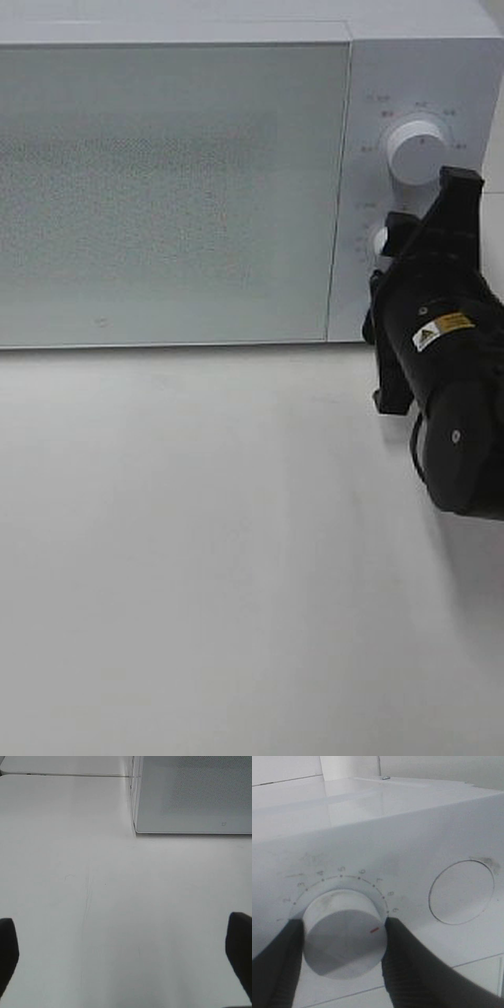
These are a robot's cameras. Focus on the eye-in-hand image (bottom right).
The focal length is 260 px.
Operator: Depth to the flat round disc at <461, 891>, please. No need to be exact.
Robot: It's roughly 14 cm from the lens.
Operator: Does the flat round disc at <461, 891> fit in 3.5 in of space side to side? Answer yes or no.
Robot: Yes.
